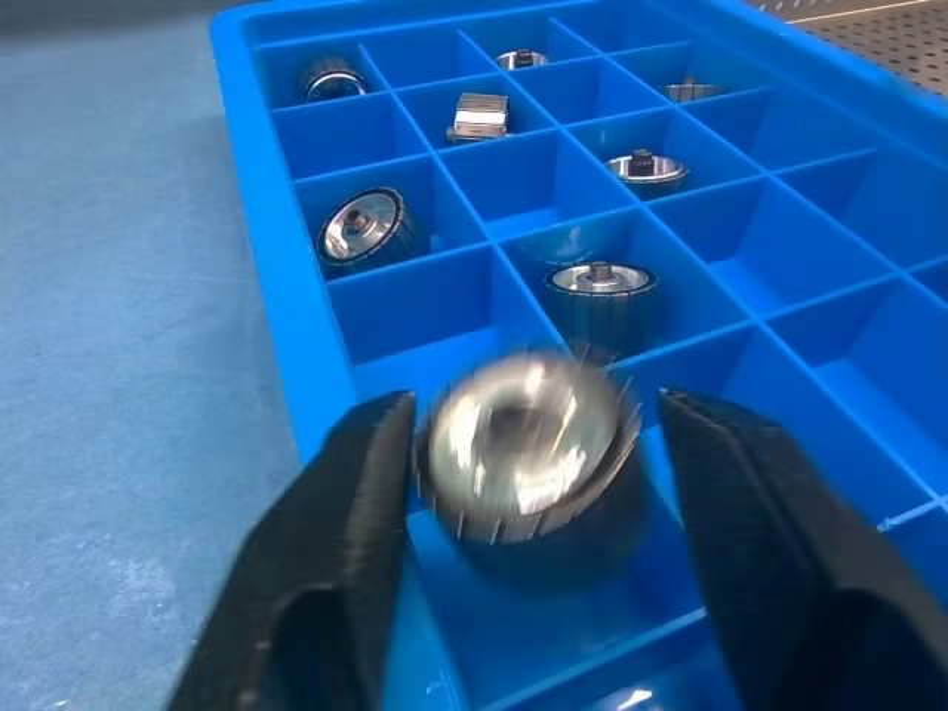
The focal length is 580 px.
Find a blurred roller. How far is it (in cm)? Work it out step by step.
Pixel: (525, 443)
Edge pixels: (415, 472), (640, 472)
Size in the image = 640 − 415 = 225 px
Actual size ≈ 3.7 cm
Distance from the camera = focal length × actual size ÷ size in the image = 580 × 3.7 ÷ 225 = 9.5 cm
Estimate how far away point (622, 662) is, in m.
0.093
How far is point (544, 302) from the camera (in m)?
0.181
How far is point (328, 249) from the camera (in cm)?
19.4
